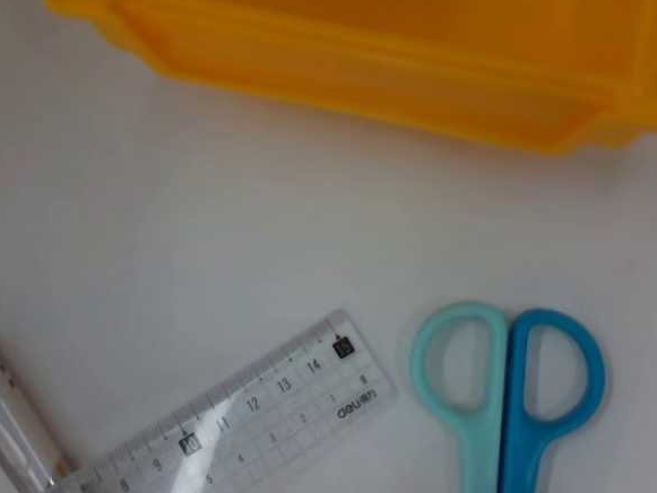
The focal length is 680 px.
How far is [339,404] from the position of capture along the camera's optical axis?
197 millimetres

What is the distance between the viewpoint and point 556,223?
0.201 m

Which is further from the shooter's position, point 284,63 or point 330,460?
point 330,460

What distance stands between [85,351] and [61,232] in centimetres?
3.7

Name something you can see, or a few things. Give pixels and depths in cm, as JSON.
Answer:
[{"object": "pen", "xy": [7, 416], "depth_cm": 19.6}]

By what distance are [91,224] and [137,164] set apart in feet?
0.075

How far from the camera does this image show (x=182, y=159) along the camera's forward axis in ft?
0.687

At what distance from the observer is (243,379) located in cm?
19.9

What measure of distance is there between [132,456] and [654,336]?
0.497 feet

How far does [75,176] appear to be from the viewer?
0.210m

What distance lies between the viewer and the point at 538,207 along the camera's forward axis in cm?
20.2

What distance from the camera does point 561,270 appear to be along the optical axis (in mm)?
199

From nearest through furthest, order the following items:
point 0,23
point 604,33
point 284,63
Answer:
point 284,63 → point 604,33 → point 0,23

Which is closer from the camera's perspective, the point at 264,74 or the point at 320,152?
the point at 264,74

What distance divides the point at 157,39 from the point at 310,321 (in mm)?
88

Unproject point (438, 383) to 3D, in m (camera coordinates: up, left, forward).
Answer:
(-0.039, -0.031, 0.197)

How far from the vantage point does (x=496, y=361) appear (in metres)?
0.192

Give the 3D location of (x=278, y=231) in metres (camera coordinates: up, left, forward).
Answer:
(0.005, 0.015, 0.205)
